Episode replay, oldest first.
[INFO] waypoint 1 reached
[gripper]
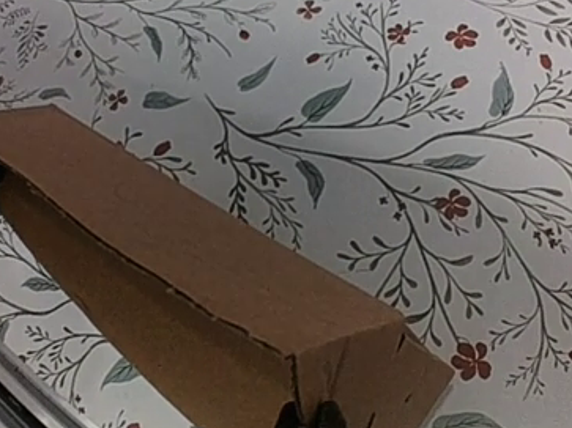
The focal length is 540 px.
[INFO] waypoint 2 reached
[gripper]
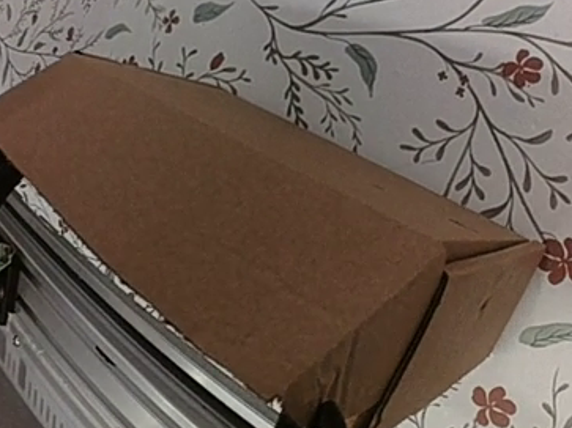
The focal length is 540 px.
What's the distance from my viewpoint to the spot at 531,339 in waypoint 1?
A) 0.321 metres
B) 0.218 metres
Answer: B
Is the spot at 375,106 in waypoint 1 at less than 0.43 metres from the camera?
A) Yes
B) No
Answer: A
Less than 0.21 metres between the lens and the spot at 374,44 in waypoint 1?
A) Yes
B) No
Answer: B
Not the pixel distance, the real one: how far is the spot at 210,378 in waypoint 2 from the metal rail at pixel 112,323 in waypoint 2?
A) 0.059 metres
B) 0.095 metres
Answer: B
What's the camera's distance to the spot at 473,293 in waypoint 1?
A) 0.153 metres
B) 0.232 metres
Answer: B
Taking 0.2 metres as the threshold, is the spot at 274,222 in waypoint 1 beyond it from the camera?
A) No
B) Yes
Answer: B
